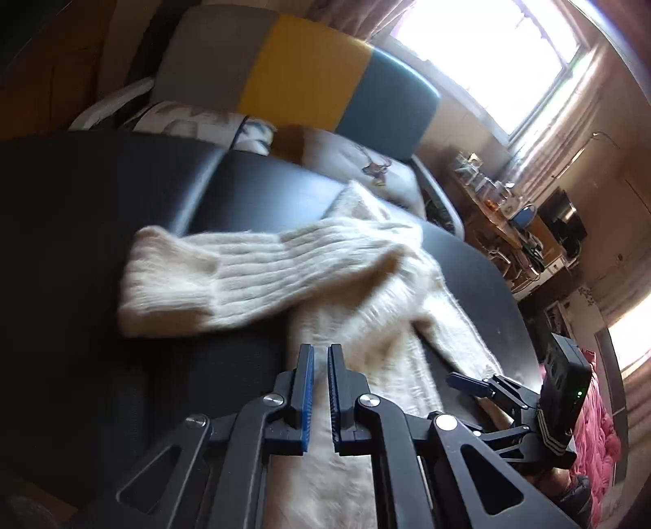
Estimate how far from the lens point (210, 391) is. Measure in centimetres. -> Somewhere near 19.0 centimetres.
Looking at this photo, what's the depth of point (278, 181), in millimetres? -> Roughly 404 millimetres.
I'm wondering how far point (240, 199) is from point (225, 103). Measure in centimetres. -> About 69.5 centimetres apart.
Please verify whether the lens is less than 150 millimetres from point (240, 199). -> no
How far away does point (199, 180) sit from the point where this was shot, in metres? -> 0.326 metres from the camera.
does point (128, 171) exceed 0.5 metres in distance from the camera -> no
